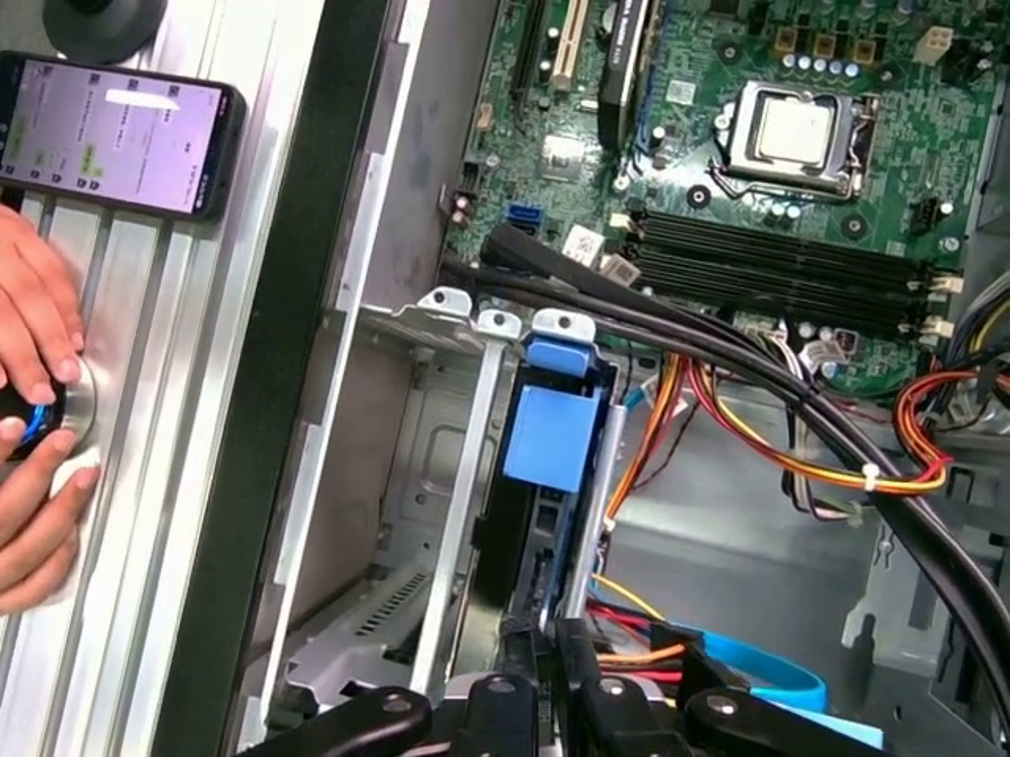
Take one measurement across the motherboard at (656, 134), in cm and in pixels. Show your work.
Actual span ≈ 24.6 cm
Edge pixels: (480, 94), (972, 208)
Span in the image = √((972 − 480)² + (208 − 94)²) = 505 px
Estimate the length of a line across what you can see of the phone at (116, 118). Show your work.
Actual span ≈ 7.8 cm
Edge pixels: (104, 204), (124, 70)
Span in the image = √((124 − 104)² + (204 − 70)²) = 135 px
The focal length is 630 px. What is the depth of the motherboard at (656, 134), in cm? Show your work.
Depth = focal length × actual span ÷ span in the image = 630 × 24.6 ÷ 505 = 30.7 cm
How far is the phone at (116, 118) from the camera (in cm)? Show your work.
Depth = focal length × actual span ÷ span in the image = 630 × 7.8 ÷ 135 = 36.4 cm
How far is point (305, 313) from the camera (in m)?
0.164
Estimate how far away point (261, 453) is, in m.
0.164
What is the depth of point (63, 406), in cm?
34.8
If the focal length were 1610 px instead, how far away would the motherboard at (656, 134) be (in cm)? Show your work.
Depth = focal length × actual span ÷ span in the image = 1610 × 24.6 ÷ 505 = 78.4 cm
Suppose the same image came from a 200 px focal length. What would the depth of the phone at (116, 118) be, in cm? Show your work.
Depth = focal length × actual span ÷ span in the image = 200 × 7.8 ÷ 135 = 11.6 cm
